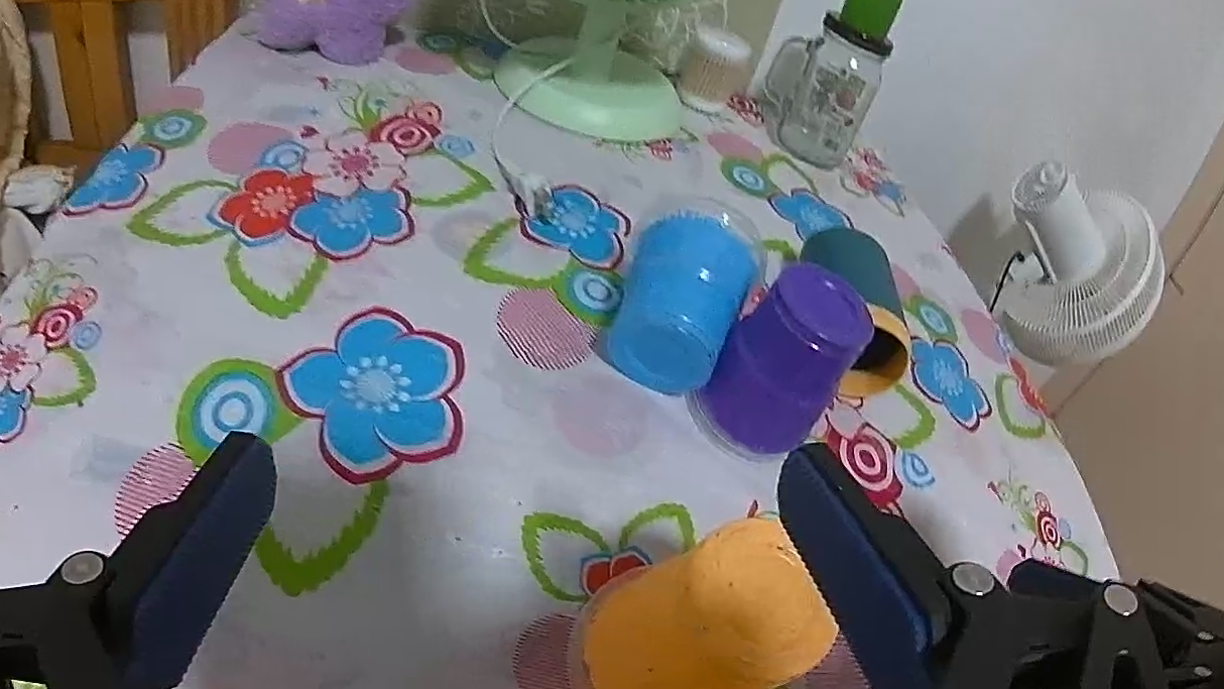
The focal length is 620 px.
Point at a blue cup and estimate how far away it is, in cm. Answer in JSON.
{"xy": [683, 299], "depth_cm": 27.8}
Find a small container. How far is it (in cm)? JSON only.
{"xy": [718, 68], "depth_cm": 54.9}
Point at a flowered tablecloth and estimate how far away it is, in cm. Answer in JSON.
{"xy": [355, 264], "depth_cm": 32.6}
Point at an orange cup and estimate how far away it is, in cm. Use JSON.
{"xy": [702, 633], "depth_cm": 14.1}
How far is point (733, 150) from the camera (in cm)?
52.9
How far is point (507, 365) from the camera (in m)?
0.30
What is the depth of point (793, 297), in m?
0.25
